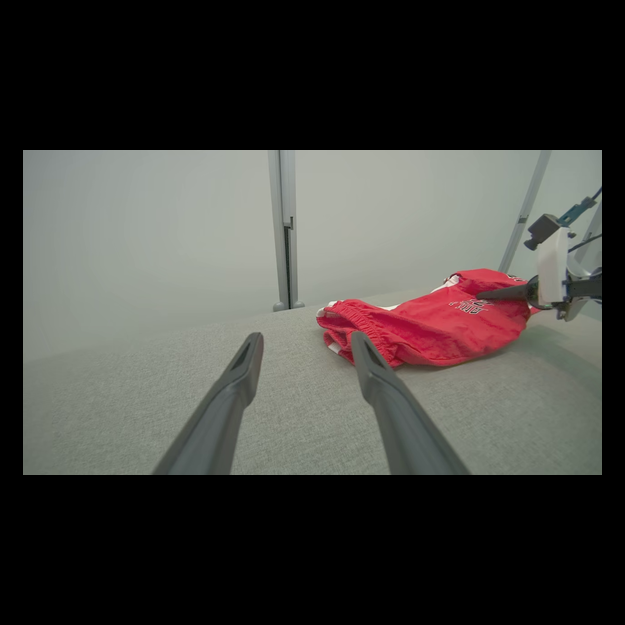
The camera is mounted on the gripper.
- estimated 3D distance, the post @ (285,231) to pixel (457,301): 49.8 cm
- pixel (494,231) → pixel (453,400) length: 104.5 cm
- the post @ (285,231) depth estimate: 65.8 cm
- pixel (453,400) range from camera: 21.9 cm
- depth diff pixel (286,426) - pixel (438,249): -65.8 cm
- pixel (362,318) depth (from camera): 27.6 cm
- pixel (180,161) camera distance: 49.6 cm
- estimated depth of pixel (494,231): 90.8 cm
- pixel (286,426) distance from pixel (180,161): 62.0 cm
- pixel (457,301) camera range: 34.8 cm
